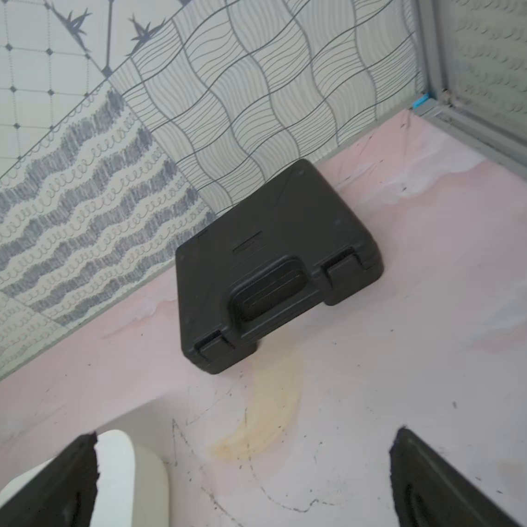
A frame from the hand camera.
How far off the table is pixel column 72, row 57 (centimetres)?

30.8 cm

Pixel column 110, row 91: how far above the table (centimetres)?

25.2 cm

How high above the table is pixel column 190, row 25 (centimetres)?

24.7 cm

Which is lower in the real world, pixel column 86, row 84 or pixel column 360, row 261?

pixel column 360, row 261

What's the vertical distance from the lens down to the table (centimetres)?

29.8 cm

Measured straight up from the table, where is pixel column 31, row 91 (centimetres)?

31.3 cm

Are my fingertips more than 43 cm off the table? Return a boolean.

false

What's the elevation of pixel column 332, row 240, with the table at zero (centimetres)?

6.5 cm

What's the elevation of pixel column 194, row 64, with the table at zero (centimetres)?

21.3 cm

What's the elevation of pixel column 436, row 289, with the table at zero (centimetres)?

0.0 cm

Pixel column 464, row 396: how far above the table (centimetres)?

0.0 cm

